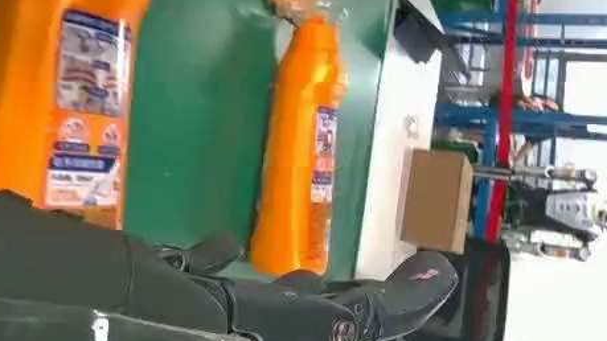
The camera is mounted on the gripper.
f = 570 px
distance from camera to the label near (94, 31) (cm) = 29.1
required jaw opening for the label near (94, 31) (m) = 0.037
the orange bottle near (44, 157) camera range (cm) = 26.7
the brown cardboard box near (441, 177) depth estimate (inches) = 49.5
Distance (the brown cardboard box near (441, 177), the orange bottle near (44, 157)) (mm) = 1077
